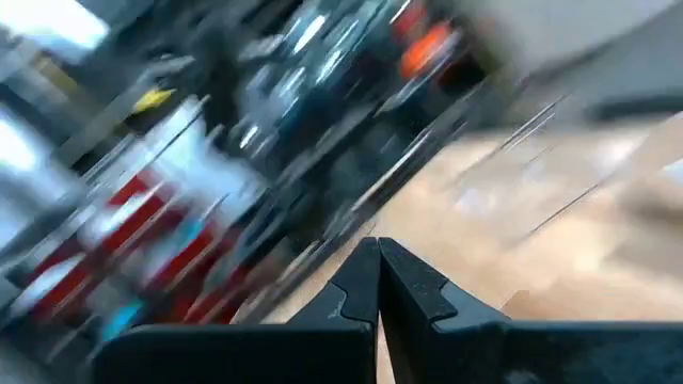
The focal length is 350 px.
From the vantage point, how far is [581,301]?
0.893 ft

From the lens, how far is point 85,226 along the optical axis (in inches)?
66.62

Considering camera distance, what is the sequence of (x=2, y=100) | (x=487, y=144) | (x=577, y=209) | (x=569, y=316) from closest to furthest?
(x=569, y=316) < (x=577, y=209) < (x=487, y=144) < (x=2, y=100)

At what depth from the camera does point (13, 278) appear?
1643mm

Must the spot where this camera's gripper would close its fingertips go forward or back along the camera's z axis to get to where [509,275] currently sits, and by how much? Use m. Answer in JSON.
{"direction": "forward", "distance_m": 0.237}

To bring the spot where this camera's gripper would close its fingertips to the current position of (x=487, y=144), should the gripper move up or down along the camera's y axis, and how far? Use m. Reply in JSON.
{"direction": "up", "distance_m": 0.108}

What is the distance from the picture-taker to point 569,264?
1.006 ft

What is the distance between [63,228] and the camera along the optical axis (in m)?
1.678

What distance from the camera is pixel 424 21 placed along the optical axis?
1862 millimetres

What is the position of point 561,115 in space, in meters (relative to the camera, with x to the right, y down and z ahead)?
(0.322, -0.115, 0.506)

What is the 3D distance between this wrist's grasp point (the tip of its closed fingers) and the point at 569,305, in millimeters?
251

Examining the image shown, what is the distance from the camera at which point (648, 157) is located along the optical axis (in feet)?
1.094

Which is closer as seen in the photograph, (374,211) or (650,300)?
(650,300)

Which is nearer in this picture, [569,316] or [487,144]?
[569,316]

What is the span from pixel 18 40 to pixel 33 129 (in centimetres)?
41.9

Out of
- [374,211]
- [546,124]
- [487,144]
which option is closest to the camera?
[546,124]

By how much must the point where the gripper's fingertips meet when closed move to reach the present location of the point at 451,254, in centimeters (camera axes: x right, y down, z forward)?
(12.8, 6.0, 33.5)

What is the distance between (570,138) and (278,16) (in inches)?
66.59

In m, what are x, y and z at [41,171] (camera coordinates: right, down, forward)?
(-1.461, -0.108, 1.654)

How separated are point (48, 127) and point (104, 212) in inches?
18.85

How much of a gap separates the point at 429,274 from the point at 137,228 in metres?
1.963

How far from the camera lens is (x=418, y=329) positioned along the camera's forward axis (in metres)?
0.063

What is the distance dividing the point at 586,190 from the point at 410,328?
379mm

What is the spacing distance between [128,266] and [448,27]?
2098mm

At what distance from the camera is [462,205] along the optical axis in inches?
20.58

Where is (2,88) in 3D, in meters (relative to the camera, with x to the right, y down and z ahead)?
(-1.603, -0.497, 1.617)
